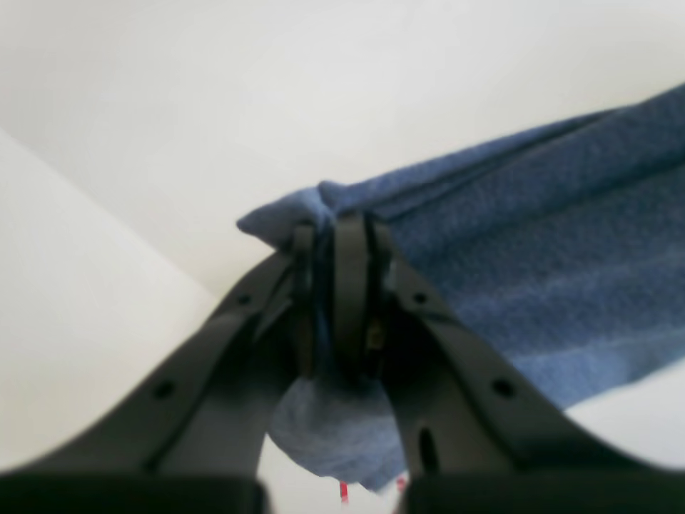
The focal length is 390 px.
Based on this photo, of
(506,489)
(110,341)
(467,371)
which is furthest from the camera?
(110,341)

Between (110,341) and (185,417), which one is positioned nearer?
(185,417)

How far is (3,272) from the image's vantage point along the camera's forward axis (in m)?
0.452

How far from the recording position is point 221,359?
0.225ft

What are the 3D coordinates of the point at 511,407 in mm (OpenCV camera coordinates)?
(25, 23, 58)

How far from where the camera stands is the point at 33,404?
0.449m

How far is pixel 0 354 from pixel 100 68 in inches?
13.42

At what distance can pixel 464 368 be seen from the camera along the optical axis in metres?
0.066

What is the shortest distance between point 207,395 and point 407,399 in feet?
0.148

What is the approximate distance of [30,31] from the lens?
0.387 m

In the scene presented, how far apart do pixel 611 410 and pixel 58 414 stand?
63.9 cm

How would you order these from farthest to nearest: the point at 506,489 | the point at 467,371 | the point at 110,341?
the point at 110,341 → the point at 467,371 → the point at 506,489

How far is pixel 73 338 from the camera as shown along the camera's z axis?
19.66 inches

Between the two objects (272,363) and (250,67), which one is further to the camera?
(250,67)

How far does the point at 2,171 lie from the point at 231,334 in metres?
0.579

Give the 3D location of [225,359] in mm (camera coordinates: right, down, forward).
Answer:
(-21, 18, 69)

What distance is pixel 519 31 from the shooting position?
0.390 m

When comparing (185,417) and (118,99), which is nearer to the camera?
(185,417)

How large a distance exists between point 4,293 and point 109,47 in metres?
0.309

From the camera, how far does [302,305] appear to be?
0.093 meters

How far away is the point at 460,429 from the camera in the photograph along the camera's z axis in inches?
2.47

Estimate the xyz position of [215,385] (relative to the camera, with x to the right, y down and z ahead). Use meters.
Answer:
(-0.021, 0.022, 0.064)

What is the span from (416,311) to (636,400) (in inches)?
18.00
